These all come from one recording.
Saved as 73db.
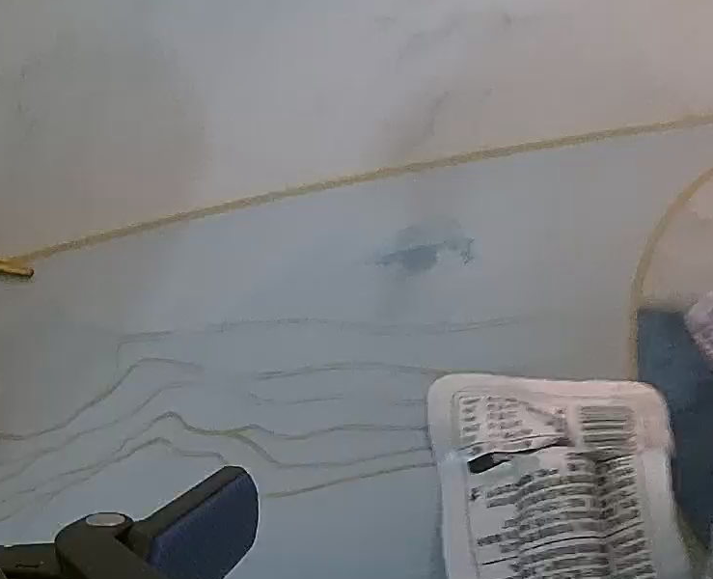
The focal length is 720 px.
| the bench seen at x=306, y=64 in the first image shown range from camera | 32.8 centimetres |
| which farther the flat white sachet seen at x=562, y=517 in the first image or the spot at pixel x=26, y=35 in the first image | the spot at pixel x=26, y=35 in the first image |
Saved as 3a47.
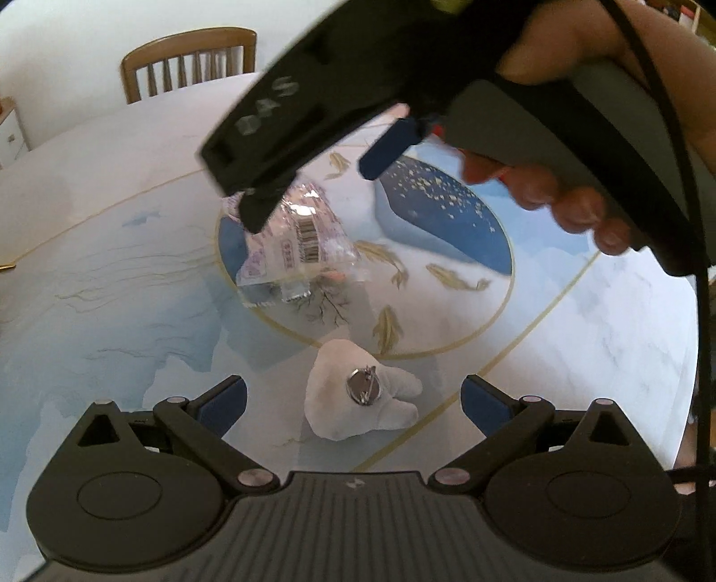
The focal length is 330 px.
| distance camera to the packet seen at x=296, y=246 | 18.6 centimetres |
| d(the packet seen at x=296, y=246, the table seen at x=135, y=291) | 12.5 centimetres |
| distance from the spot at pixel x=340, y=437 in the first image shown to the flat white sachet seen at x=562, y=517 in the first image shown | 7.2 centimetres |
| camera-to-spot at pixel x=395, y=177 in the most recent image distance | 31.3 centimetres |
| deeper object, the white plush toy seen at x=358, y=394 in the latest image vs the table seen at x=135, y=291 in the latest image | the table |
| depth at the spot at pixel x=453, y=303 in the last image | 23.1 centimetres |
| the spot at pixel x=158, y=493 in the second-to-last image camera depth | 21.1 centimetres |
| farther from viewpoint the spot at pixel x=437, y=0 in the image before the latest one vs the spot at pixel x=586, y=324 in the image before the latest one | the spot at pixel x=437, y=0 in the image before the latest one |
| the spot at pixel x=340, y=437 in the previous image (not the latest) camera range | 21.7 centimetres |
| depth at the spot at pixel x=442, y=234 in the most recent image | 27.1 centimetres |
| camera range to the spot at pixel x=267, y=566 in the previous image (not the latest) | 19.5 centimetres |
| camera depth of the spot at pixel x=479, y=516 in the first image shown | 18.6 centimetres |
